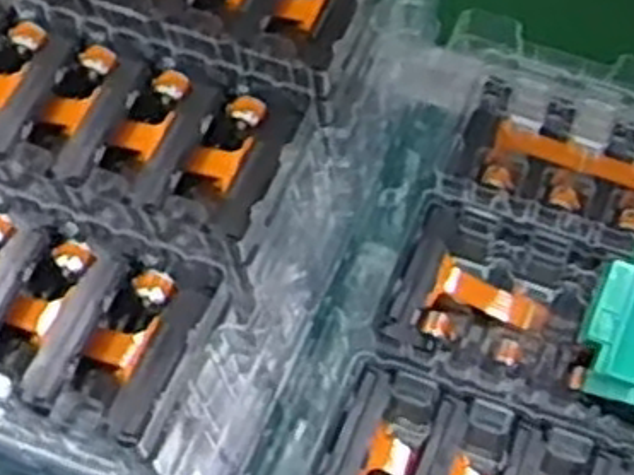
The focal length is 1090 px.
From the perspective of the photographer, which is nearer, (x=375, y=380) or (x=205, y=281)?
(x=205, y=281)

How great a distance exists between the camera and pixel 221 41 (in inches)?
17.88

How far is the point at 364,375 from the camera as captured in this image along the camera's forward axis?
0.451 m

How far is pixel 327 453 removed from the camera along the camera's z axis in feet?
1.434

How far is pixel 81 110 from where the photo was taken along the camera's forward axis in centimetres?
44.6

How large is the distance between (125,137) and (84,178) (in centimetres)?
2.4

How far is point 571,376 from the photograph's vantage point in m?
0.471

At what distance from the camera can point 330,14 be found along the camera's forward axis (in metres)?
0.462

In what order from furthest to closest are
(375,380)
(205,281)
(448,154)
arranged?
(448,154) > (375,380) > (205,281)

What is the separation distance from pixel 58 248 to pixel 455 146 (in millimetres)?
197

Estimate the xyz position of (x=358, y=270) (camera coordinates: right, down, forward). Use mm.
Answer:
(18, 15, 481)

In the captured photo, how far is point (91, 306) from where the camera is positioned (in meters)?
0.400

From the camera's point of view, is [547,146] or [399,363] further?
[547,146]

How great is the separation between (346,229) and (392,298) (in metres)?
0.038

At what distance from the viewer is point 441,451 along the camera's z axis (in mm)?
434

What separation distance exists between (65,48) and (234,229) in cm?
11.4

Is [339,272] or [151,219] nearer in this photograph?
[151,219]

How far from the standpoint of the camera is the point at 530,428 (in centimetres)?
43.9

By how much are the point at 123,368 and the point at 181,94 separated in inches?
4.58

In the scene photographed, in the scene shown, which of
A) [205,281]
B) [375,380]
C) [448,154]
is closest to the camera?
[205,281]

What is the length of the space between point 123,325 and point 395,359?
114mm

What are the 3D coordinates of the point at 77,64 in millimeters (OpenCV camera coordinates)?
(-98, -71, 454)

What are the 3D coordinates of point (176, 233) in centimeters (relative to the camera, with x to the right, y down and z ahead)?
(-5.3, -0.2, 41.5)
